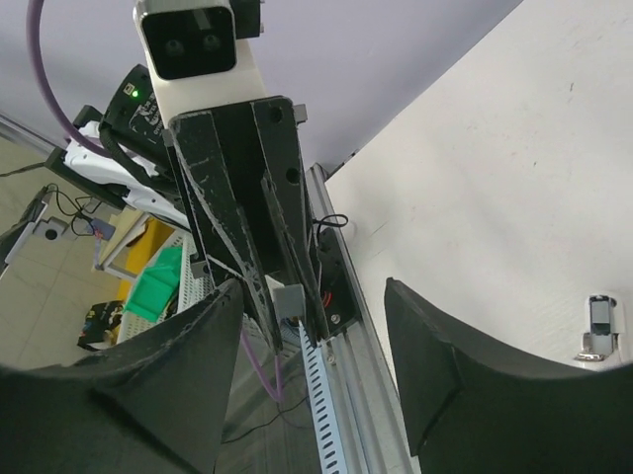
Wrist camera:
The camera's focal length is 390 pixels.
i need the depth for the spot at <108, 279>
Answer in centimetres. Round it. 277 centimetres.
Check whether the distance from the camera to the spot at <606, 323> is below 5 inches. Nope.
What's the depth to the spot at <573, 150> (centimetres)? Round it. 42 centimetres.
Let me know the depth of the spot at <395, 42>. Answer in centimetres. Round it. 69 centimetres.
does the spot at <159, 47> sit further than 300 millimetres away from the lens Nope.
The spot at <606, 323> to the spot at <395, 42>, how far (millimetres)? 582 millimetres.
